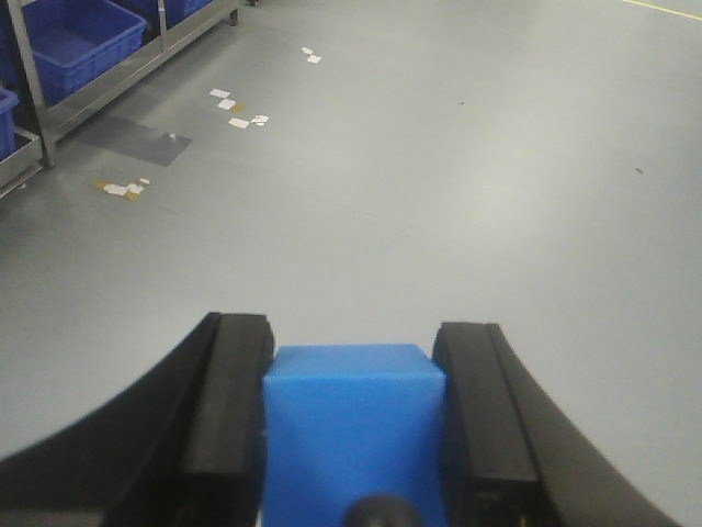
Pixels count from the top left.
**farther from camera: the surface at column 228, row 32 than the surface at column 536, row 355? Return JSON.**
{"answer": true}

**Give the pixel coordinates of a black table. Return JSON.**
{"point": null}

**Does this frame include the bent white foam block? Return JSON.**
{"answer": false}

**Depth estimate for the surface at column 691, row 156, please. Measure in metres. Return JSON.**
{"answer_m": 2.07}

